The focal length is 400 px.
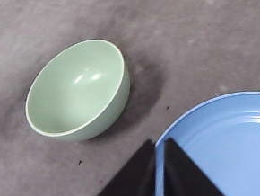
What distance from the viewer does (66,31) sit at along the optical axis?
0.65 metres

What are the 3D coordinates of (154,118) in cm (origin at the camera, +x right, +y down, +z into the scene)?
(2.9, 2.3, 47.5)

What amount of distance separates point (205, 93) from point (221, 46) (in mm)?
68

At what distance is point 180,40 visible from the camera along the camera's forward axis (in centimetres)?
52.2

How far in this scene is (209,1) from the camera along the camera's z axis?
53.6 cm

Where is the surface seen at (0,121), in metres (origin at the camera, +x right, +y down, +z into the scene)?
(-0.186, 0.032, 0.607)

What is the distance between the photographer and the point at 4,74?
667 mm

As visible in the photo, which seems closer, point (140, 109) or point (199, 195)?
point (199, 195)

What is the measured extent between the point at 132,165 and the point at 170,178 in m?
0.01

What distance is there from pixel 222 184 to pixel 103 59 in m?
0.24

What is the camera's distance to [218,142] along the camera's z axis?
1.348ft

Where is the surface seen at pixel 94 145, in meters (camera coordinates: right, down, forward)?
(-0.042, 0.056, 0.498)

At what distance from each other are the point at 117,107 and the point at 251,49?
16.9cm

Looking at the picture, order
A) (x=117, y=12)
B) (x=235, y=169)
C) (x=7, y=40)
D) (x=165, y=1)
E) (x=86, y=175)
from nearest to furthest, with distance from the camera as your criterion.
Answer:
(x=235, y=169)
(x=86, y=175)
(x=165, y=1)
(x=117, y=12)
(x=7, y=40)

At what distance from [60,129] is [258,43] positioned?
0.862 feet

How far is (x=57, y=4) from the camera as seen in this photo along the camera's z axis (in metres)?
0.71

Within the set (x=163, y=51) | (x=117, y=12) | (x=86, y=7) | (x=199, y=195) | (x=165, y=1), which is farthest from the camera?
(x=86, y=7)

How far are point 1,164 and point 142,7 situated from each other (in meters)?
0.29

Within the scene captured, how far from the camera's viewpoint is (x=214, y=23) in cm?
51.1

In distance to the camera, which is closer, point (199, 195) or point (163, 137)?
point (199, 195)

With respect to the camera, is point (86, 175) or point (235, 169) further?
point (86, 175)

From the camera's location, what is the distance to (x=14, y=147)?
0.56m

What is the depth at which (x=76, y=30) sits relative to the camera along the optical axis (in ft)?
2.11
